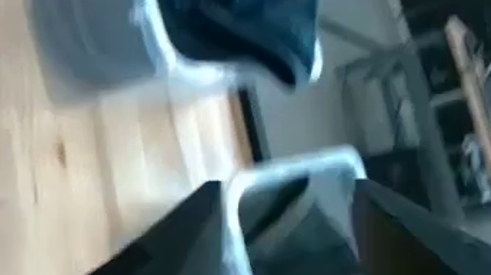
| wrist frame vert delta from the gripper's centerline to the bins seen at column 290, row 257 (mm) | 233 down |
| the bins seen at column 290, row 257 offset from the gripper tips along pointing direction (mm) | 297 |
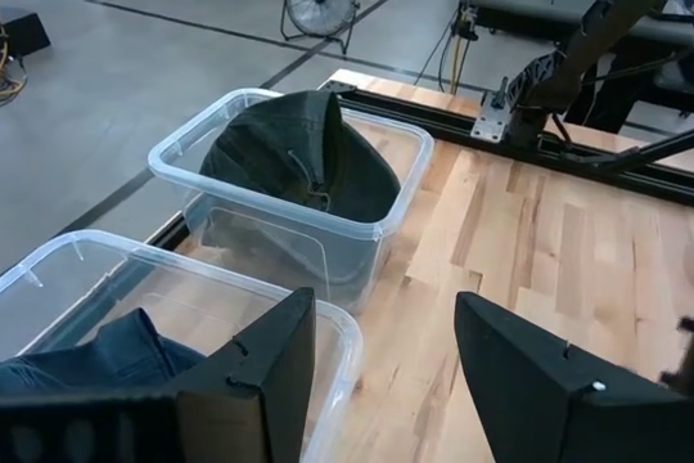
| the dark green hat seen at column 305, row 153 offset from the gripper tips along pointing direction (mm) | 397 |
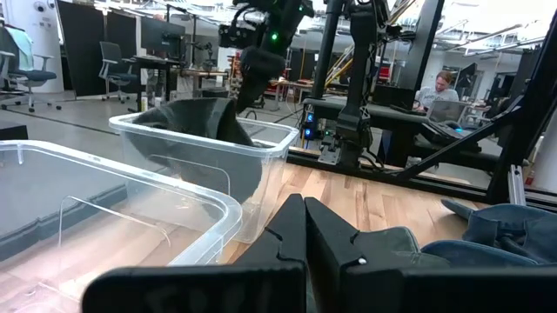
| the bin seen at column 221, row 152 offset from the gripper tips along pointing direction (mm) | 276 |
